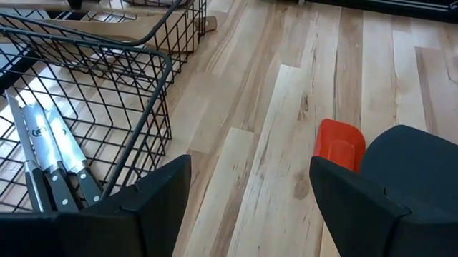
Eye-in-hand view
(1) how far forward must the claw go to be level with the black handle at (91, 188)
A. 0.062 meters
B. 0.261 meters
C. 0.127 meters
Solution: C
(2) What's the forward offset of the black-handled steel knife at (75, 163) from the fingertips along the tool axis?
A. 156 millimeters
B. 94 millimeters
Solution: A
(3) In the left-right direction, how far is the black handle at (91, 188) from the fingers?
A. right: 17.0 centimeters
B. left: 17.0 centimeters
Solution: B
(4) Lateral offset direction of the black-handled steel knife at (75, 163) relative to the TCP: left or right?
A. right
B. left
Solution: B
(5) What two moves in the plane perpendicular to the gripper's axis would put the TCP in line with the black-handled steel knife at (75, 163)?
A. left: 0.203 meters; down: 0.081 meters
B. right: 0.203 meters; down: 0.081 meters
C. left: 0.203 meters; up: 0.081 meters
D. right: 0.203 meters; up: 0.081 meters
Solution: A
